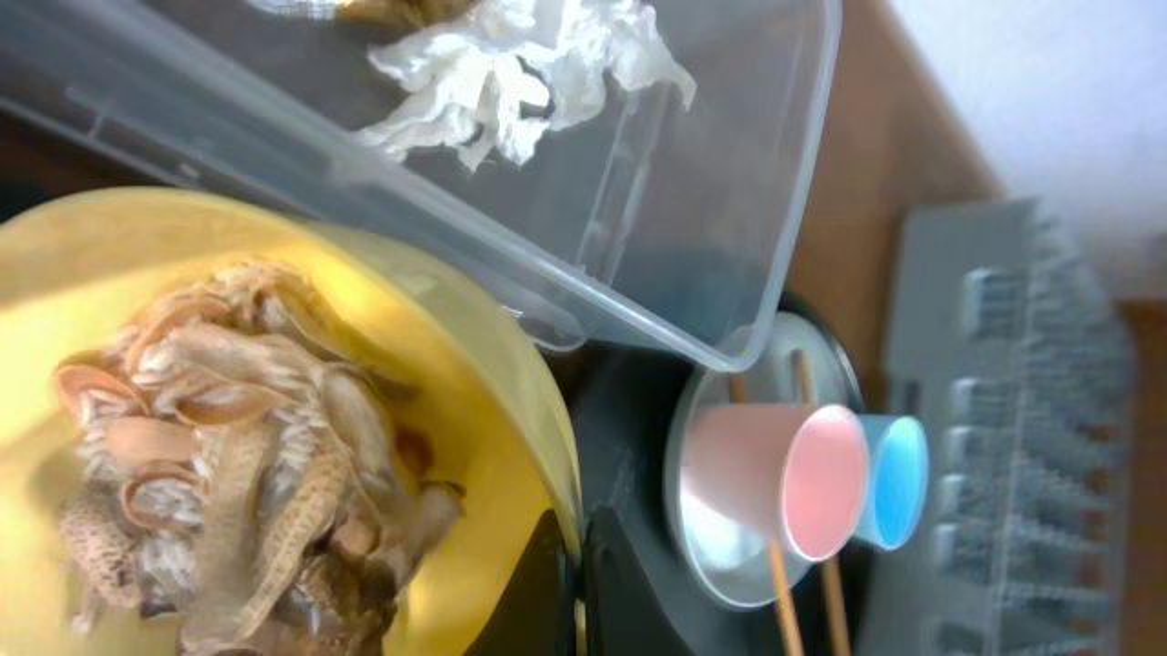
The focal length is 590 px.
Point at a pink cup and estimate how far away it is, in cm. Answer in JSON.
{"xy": [775, 456], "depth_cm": 27.7}
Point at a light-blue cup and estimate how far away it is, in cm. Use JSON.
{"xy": [898, 440], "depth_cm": 35.3}
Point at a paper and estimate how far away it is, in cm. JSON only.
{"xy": [460, 64], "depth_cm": 21.9}
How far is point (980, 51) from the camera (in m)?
0.552
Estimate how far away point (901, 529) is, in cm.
35.9
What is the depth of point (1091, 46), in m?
0.519
